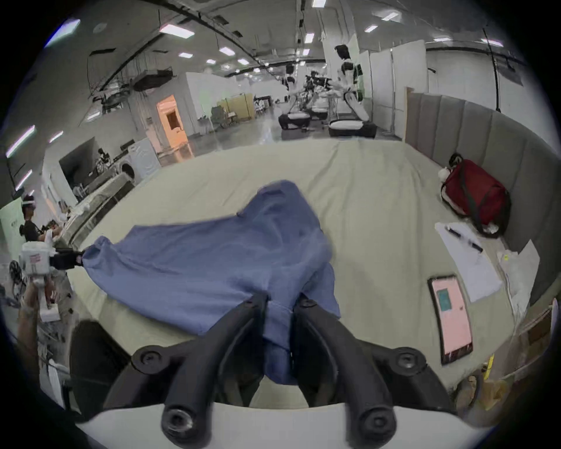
**Question:** how far away is the surface at (330,132) from the camera in this shot
**Answer:** 2.20 m

**Question:** how far away is the surface at (393,105) from the camera in this shot
**Answer:** 2.05 m

**Question:** how far away is the surface at (229,91) from the camera in this shot
**Answer:** 5.55 m

**Question:** how far away is the surface at (339,283) from the camera in this shot
**Answer:** 0.26 m

**Question:** how far away is the surface at (301,89) from the camera in this shot
**Answer:** 2.71 m

**Question:** how far away is the surface at (207,124) from the camera in this shot
**Answer:** 5.66 m

